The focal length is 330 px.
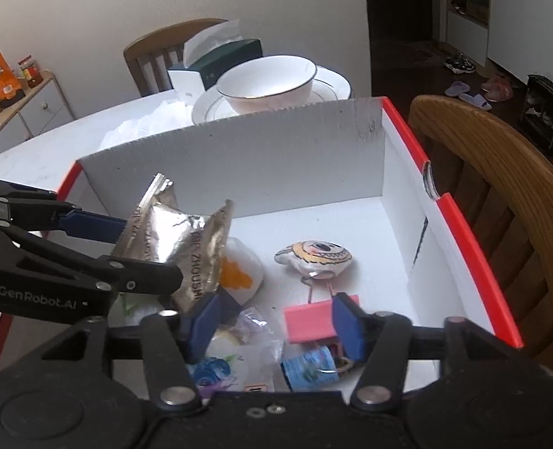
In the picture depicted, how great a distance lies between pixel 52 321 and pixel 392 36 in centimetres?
310.0

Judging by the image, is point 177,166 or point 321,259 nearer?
point 321,259

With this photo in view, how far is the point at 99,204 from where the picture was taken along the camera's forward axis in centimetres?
29.9

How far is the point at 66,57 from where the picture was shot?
104.3 centimetres

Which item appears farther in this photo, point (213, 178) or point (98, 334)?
point (213, 178)

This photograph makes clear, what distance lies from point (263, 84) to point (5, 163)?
0.67 metres

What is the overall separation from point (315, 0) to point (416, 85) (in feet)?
4.10

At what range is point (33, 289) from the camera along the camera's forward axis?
100mm

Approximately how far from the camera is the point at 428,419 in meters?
0.04

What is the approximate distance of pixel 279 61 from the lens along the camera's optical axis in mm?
383

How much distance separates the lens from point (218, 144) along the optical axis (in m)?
0.27

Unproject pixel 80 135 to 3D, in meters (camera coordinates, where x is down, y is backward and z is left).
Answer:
(-0.176, -0.567, 0.390)

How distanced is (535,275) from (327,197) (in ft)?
0.90

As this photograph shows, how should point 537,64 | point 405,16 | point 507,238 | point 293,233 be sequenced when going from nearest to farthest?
point 293,233 → point 507,238 → point 537,64 → point 405,16

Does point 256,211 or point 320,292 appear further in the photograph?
point 256,211

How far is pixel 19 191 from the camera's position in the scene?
0.17 m

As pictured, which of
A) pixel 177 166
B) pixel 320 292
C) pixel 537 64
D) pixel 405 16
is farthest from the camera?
pixel 405 16

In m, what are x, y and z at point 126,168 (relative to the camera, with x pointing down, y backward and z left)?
(-0.050, -0.279, 0.135)

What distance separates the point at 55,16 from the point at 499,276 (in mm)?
1565

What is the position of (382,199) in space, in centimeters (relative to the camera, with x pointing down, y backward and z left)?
(-2.4, -31.2, -10.2)

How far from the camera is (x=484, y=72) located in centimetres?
195.2

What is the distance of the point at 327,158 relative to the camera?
283mm

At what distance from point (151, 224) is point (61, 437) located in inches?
7.35
